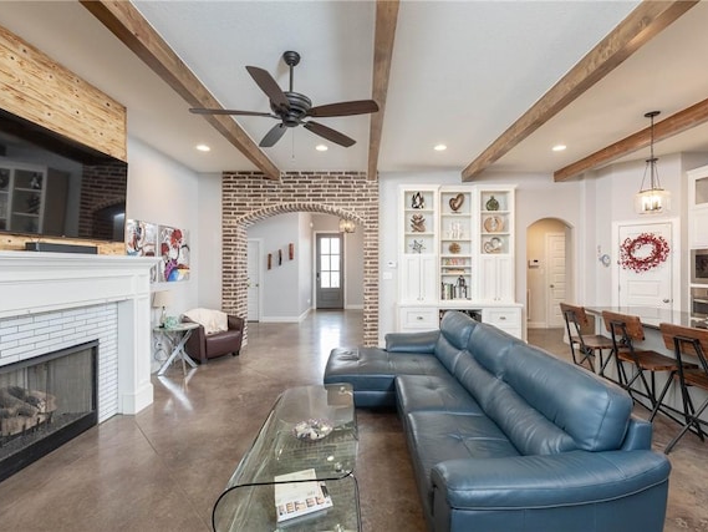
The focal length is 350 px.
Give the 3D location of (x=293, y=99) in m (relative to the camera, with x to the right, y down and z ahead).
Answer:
(-0.43, -1.18, 2.52)

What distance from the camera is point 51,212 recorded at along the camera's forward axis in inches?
105

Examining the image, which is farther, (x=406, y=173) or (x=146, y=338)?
(x=406, y=173)

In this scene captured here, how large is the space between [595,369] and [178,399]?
15.6ft

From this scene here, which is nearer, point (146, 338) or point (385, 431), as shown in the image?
point (385, 431)

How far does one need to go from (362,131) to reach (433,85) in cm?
118

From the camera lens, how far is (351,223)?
8.69 meters

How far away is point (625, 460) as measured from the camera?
141 cm

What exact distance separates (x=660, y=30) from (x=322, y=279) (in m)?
9.32

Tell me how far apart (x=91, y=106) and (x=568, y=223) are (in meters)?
6.49

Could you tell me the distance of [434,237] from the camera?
5607 mm

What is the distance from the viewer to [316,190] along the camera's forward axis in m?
5.81

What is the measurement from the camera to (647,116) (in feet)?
11.6

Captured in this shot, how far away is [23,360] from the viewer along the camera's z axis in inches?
101

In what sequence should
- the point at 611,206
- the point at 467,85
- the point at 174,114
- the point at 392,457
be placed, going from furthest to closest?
the point at 611,206, the point at 174,114, the point at 467,85, the point at 392,457

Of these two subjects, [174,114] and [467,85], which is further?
[174,114]

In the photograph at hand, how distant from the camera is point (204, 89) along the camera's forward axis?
10.1 ft

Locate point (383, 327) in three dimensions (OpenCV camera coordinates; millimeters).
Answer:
(497, 997, 5786)

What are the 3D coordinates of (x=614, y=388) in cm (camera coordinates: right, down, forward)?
(120, 56, 159)

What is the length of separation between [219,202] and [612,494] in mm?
5854

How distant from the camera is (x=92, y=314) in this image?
3.18m

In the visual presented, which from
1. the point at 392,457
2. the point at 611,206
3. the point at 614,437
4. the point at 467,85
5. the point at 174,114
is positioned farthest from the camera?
the point at 611,206

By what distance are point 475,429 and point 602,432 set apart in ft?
2.31
